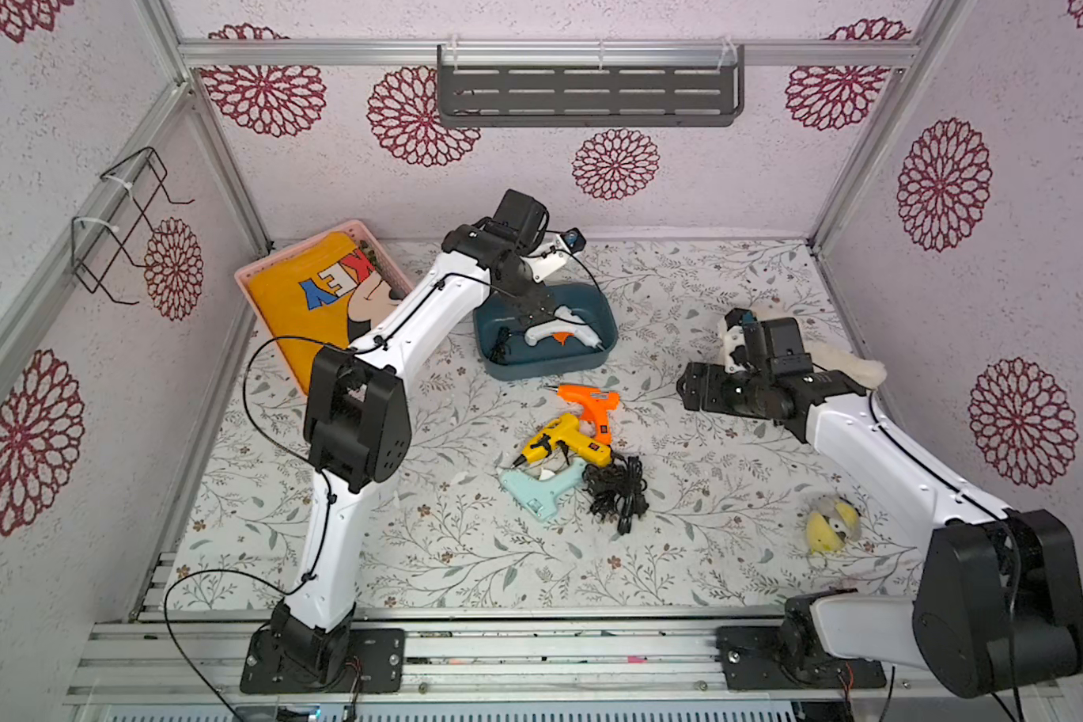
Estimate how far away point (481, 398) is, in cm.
101.2
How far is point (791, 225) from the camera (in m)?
1.269
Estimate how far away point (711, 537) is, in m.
0.857
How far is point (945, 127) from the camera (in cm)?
93.1
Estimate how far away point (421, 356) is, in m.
0.601
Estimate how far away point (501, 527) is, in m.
0.868
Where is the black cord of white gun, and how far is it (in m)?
(498, 356), 1.026 m
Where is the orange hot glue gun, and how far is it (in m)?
(596, 404), 0.979 m
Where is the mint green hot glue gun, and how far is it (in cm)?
(539, 495), 87.8 cm
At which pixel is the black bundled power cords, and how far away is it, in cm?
(617, 490), 87.4 cm
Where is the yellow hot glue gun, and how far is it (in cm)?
(564, 431), 94.0 cm
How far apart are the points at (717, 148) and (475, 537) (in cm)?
82.1
